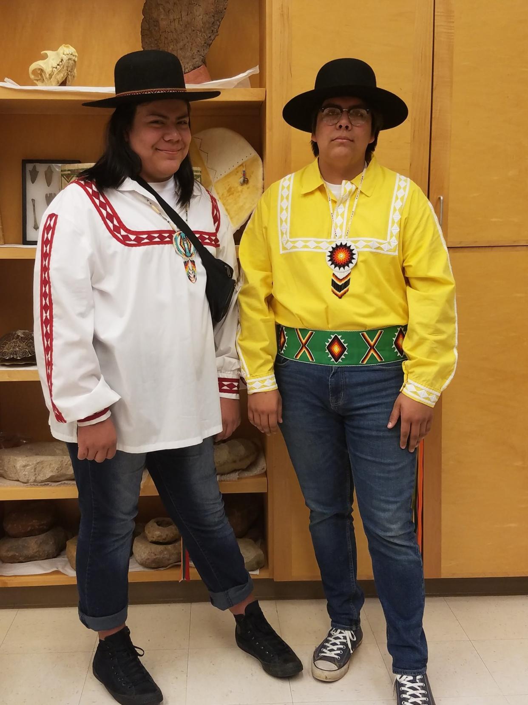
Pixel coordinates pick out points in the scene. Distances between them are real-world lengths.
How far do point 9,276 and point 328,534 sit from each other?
4.93 feet

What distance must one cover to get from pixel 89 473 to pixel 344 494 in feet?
2.30

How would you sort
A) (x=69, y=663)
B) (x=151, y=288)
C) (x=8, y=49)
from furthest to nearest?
(x=8, y=49) → (x=69, y=663) → (x=151, y=288)

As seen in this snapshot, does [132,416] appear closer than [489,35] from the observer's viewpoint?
Yes

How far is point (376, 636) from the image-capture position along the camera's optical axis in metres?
1.97

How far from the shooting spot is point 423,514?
210 cm

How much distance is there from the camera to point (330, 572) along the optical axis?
1812 mm

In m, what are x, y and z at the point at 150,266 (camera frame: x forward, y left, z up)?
(1.52, 0.27, 0.21)

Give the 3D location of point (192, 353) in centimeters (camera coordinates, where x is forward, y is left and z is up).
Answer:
(158, 18, 0)

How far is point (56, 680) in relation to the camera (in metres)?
1.79

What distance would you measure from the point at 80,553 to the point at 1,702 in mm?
482

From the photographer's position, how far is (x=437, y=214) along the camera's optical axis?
6.45 ft

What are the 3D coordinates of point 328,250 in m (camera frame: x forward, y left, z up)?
(1.58, -0.16, 0.26)

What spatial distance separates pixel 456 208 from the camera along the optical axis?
6.46ft

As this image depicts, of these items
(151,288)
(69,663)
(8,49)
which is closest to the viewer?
(151,288)

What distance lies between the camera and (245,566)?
2.03 metres

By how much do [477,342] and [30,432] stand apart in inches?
66.0

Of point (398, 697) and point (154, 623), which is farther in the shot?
point (154, 623)

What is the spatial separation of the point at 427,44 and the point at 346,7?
0.87ft

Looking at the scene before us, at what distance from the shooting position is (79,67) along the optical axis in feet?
7.39

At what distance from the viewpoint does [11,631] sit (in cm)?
203

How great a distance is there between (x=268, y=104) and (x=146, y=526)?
148 centimetres
